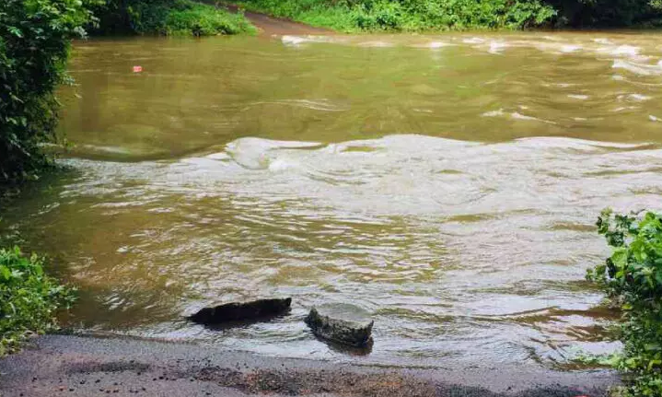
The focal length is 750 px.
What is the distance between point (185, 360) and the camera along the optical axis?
193 inches

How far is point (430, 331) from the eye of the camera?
583 centimetres

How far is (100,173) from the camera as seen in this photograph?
9905 mm

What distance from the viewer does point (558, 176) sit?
33.4ft

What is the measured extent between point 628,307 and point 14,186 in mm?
6772

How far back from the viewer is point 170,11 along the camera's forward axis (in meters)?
26.7

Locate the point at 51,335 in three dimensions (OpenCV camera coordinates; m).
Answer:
(-1.96, 0.96, 5.24)

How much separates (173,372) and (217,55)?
55.9 feet

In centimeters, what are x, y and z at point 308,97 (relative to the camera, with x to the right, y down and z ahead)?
(-45, -206, 1523)

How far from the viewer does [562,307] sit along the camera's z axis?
627cm

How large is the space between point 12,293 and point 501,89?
41.3 feet

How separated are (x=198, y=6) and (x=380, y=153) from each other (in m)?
19.1

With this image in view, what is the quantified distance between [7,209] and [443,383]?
18.4 ft

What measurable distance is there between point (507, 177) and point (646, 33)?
20685mm

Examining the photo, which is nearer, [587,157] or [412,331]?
[412,331]

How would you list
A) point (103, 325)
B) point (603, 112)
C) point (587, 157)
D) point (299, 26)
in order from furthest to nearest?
1. point (299, 26)
2. point (603, 112)
3. point (587, 157)
4. point (103, 325)

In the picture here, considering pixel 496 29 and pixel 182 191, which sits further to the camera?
pixel 496 29

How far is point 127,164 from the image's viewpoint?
1042cm

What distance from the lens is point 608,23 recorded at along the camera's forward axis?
100 feet

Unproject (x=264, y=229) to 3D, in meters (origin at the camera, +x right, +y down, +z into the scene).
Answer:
(-0.72, 0.34, 8.10)

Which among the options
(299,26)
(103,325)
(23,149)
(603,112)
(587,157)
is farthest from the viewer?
(299,26)

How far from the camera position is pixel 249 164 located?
1062 centimetres

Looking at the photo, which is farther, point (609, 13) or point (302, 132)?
point (609, 13)
